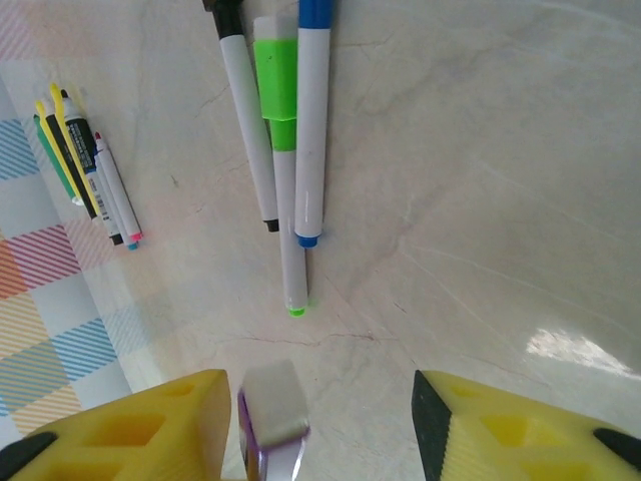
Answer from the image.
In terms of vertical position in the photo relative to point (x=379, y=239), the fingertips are further down.
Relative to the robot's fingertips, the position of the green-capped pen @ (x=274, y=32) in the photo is higher.
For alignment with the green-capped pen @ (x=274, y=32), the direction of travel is left.
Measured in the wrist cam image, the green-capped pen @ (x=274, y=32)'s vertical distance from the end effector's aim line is 77 millimetres up.
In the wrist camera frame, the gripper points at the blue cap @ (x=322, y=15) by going up.
